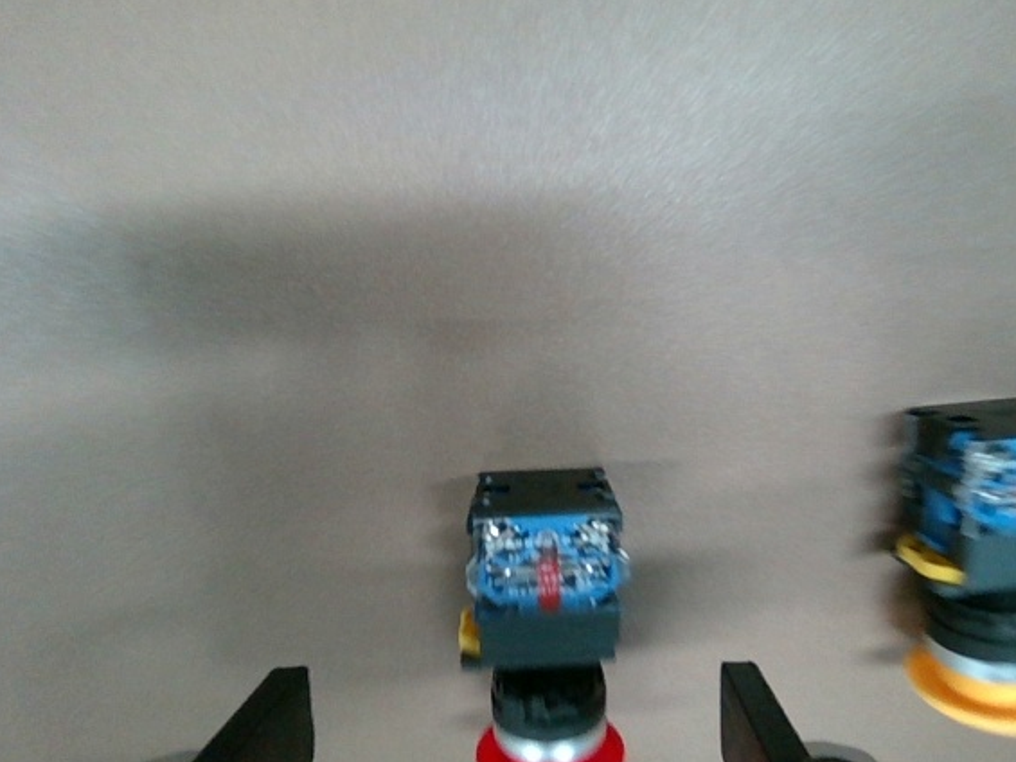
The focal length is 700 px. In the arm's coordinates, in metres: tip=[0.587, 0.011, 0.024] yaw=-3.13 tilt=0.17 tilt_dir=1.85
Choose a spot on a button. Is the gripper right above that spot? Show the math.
Button: at (549, 610)
Spot straight below the gripper: (515, 674)
Error right in the image: about 0.008 m
Error up in the image: about 0.019 m
Image right, in the arm's axes = (cos(yaw), sin(yaw)) = (cos(-3.13), sin(-3.13)) = (-1.000, -0.012)
Image up, in the arm's axes = (-sin(yaw), cos(yaw)) = (0.012, -1.000)
Move = error right * image right + error up * image up = 0.008 * (-1.000, -0.012) + 0.019 * (0.012, -1.000) = (-0.008, -0.019) m
Target = tip + move = (0.587, 0.011) + (-0.008, -0.019) = (0.579, -0.008) m
Distance to move = sqrt((-0.008)^2 + (-0.019)^2) = 0.021 m
Lined up (within 0.02 m)? 0.021 >= 0.02, so no
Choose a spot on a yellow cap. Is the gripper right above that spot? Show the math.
Yellow cap: at (997, 701)
Spot straight below the gripper: (515, 674)
Error right in the image: about 0.119 m
Error up in the image: about -0.012 m
Image right, in the arm's axes = (cos(yaw), sin(yaw)) = (cos(-3.13), sin(-3.13)) = (-1.000, -0.012)
Image up, in the arm's axes = (-sin(yaw), cos(yaw)) = (0.012, -1.000)
Move = error right * image right + error up * image up = 0.119 * (-1.000, -0.012) + (-0.012) * (0.012, -1.000) = (-0.119, 0.011) m
Target = tip + move = (0.587, 0.011) + (-0.119, 0.011) = (0.468, 0.022) m
Distance to move = sqrt((-0.119)^2 + 0.011^2) = 0.120 m
Lined up (within 0.02 m)? 0.120 >= 0.02, so no
